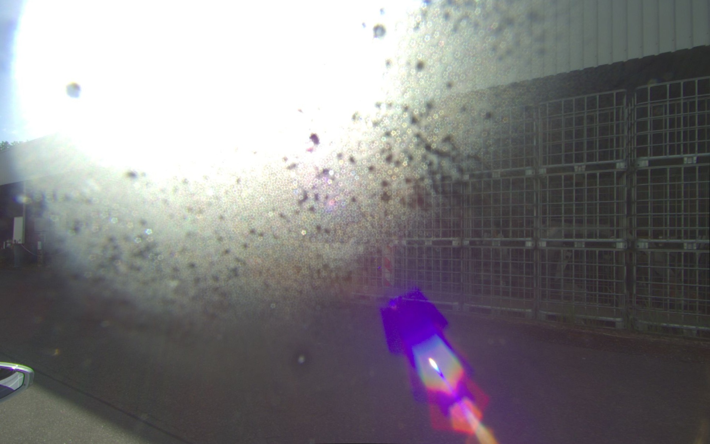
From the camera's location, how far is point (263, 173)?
2076cm

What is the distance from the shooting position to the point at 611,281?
21.3ft

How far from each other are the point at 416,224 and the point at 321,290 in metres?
2.92

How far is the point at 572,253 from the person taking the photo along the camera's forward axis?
6779 millimetres

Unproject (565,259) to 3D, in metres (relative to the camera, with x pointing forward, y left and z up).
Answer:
(6.50, -3.77, -0.53)

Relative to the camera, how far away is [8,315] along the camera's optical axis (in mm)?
6573

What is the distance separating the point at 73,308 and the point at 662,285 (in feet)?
35.9

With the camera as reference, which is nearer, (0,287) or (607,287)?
(607,287)

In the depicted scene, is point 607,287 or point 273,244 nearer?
point 607,287

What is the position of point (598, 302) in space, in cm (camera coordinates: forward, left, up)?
(661, -441, -129)

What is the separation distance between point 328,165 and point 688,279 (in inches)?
597

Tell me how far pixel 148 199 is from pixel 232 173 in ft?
52.5

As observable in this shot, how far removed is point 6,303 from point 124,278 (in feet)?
12.2

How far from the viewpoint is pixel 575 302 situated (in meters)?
6.68

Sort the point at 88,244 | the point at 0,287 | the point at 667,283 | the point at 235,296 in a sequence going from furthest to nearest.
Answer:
the point at 88,244 → the point at 0,287 → the point at 235,296 → the point at 667,283

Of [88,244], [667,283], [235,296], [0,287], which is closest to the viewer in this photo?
[667,283]

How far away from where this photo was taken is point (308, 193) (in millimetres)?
25978

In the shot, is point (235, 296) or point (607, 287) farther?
point (235, 296)

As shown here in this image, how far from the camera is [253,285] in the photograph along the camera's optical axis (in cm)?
1003

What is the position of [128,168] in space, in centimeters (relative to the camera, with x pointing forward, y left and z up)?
(2179, 1362, 345)

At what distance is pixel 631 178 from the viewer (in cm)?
590

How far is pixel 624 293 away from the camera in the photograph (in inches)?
231

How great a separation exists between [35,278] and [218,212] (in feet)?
20.0
